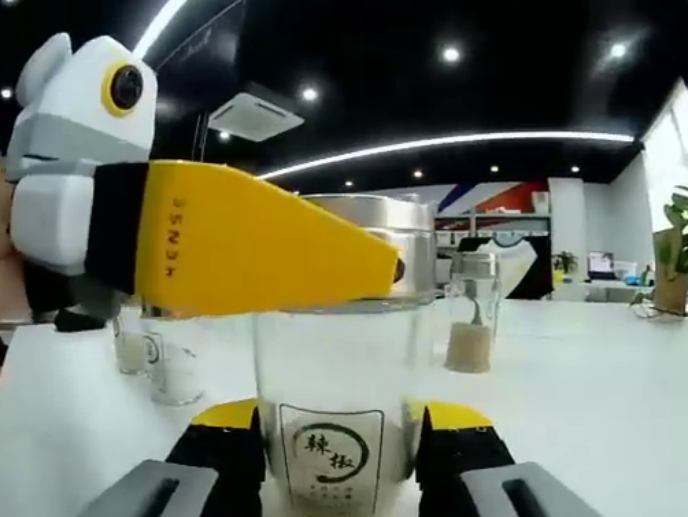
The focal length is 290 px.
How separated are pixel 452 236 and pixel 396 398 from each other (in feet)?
17.870

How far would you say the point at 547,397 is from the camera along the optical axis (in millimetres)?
182

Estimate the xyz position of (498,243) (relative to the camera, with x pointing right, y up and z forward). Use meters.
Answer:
(0.676, 0.072, 1.138)

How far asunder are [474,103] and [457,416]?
400.1 centimetres

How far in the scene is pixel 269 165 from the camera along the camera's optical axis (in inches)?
207.67

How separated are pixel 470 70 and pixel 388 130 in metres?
1.786

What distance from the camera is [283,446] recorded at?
0.072 meters

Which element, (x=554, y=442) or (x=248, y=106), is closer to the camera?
(x=554, y=442)

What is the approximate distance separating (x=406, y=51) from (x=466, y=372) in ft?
9.964

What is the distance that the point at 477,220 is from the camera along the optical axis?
4900 millimetres

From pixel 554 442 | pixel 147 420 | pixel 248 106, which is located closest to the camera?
pixel 554 442

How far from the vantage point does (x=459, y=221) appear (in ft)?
16.615

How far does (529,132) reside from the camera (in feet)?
9.424

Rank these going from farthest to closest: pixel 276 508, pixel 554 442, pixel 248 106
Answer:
pixel 248 106, pixel 554 442, pixel 276 508

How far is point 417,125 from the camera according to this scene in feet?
12.648

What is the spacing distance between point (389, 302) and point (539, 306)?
886mm

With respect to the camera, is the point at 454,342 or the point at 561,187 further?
the point at 561,187

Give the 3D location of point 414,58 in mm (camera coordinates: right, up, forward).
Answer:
(728, 2078, 2393)

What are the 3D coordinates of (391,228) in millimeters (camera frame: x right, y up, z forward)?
(12, 8, 71)

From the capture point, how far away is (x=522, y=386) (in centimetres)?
21.4

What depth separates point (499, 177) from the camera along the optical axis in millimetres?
4713

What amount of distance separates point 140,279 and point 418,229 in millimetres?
66

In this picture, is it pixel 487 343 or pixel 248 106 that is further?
pixel 248 106
